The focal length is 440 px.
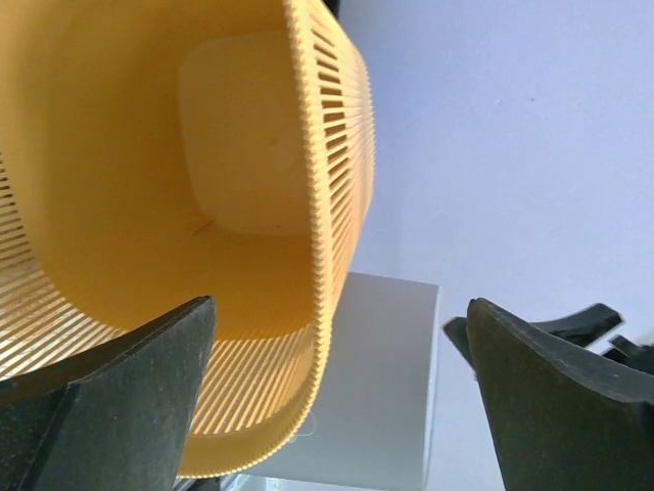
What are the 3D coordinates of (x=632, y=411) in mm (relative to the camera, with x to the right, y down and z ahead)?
(46, 25, 63)

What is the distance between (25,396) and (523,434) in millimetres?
101

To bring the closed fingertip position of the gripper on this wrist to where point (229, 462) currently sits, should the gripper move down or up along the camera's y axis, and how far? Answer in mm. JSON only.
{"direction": "down", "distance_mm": 72}

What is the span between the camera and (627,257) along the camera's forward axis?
60.3cm

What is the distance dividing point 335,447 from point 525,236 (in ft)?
1.465

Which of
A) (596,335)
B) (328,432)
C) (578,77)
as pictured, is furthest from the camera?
(578,77)

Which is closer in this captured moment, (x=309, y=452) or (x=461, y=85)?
(x=309, y=452)

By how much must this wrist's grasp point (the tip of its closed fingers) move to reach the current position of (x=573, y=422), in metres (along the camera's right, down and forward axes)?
(0.041, 0.013, -0.069)

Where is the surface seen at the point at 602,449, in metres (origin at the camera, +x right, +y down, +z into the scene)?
(0.046, 0.034, 0.070)

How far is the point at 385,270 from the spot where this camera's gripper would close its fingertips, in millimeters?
571

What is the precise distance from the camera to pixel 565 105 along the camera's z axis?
23.99 inches

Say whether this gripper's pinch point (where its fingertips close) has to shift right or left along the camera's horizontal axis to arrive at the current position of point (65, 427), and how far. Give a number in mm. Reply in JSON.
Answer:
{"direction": "left", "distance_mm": 48}

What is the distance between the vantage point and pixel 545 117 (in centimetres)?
61.9

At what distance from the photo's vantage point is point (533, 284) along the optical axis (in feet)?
2.120

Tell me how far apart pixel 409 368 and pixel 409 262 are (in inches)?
14.50

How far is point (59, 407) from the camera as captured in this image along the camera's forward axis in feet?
0.234

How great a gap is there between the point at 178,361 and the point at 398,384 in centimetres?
25.5

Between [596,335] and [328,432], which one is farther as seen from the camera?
[328,432]

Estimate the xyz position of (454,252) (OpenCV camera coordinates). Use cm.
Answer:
(19.9, 1.0, 67.7)

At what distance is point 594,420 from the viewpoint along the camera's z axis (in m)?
0.073

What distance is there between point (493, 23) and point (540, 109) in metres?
0.144

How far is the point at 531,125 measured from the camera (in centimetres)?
62.5

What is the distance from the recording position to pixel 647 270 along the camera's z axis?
597 millimetres

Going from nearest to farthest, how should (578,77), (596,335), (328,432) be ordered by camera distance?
(596,335), (328,432), (578,77)

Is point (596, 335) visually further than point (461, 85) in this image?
No

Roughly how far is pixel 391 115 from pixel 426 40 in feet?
0.394

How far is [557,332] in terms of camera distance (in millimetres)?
289
